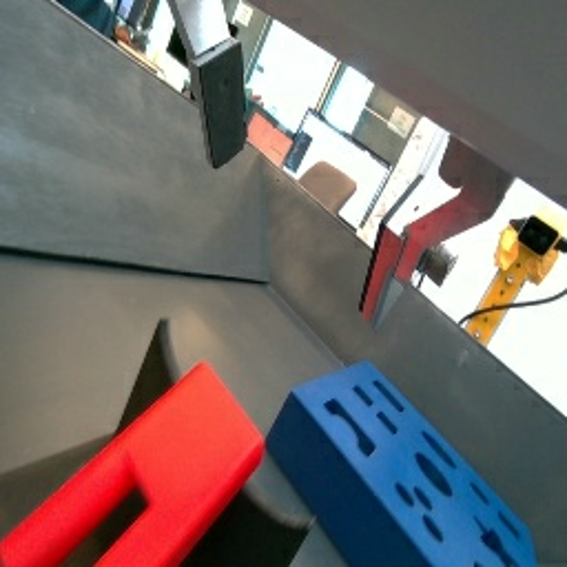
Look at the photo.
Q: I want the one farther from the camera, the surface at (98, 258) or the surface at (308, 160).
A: The surface at (308, 160).
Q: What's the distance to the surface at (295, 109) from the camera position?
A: 156.1 inches.
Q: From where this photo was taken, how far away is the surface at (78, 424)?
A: 8.6 inches.
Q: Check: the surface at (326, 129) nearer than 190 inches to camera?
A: Yep.
